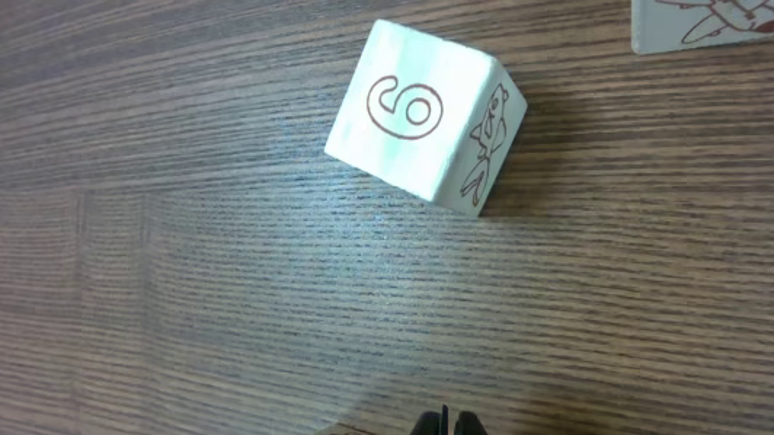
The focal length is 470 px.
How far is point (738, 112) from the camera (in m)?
0.100
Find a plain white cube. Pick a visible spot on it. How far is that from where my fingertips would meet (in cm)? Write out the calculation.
Where the fingertips would meet: at (448, 433), depth ≈ 9.5 cm
Plain white cube: at (432, 108), depth ≈ 9.2 cm
Forward = object depth - fingertip depth = 9.2 - 9.5 = -0.3 cm
Right of the fingertips ≈ -0.3 cm
Down from the fingertips ≈ -6.5 cm
Total distance = sqrt(forward^2 + right^2 + down^2) = sqrt((-0.3)^2 + (-0.3)^2 + (-6.5)^2) = 6.5 cm
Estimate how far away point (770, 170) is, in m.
0.097
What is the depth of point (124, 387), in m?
0.169
